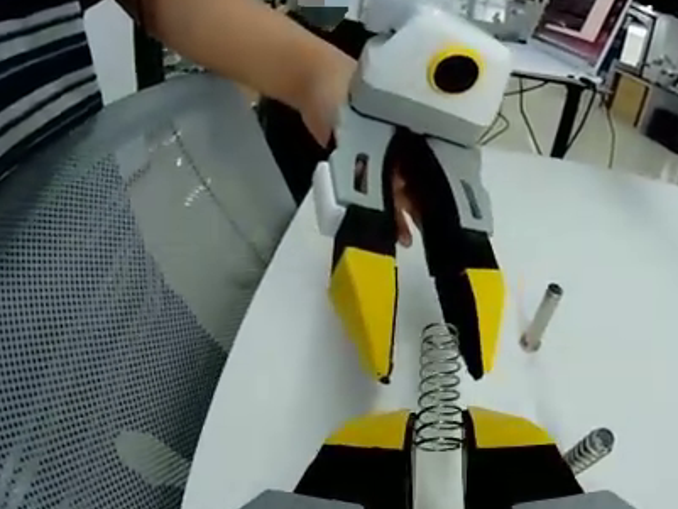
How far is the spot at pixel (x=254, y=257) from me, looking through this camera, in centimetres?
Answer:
33.4cm
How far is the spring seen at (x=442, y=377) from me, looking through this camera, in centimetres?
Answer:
12.4cm
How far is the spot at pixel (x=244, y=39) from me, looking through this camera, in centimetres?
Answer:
23.4cm
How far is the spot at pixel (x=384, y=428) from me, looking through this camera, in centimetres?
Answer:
9.6cm
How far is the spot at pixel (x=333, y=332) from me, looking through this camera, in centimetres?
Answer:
25.5cm
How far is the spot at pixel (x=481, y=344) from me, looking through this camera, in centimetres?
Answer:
13.4cm
